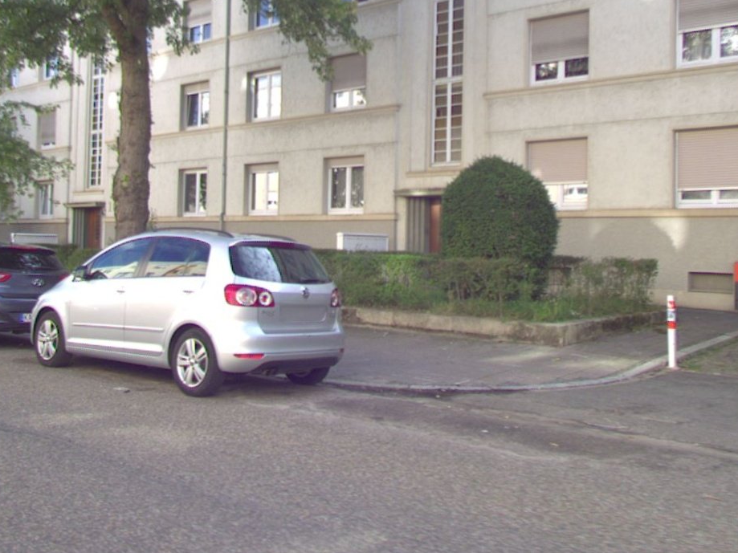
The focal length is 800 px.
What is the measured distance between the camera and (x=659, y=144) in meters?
17.8

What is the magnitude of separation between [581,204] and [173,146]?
617 inches

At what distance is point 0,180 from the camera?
2240cm

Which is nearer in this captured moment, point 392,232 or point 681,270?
point 681,270

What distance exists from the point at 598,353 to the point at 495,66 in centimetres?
1120

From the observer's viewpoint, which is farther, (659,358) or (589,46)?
(589,46)

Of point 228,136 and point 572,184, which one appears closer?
point 572,184

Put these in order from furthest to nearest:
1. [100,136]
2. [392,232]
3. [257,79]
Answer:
1. [100,136]
2. [257,79]
3. [392,232]

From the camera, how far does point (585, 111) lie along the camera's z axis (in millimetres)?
18786

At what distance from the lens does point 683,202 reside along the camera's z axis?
17.7 m

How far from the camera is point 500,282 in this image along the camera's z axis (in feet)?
40.1

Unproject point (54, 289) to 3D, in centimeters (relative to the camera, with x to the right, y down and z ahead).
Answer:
(-359, 14, 905)

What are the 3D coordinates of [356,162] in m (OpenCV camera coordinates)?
(-0.39, -3.27, 23.48)

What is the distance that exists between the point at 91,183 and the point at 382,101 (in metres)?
16.4

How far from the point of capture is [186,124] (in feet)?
94.0

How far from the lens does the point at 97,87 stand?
112 feet

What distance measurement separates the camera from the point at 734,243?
55.3 ft

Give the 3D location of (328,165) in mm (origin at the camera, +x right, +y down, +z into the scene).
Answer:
(-1220, -3283, 24132)

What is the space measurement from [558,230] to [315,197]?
36.6 ft

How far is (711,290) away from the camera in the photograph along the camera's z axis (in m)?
17.3

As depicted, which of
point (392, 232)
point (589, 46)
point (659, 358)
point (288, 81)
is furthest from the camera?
point (288, 81)

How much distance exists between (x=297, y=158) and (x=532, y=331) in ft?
47.3

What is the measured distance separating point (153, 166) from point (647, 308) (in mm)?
10236
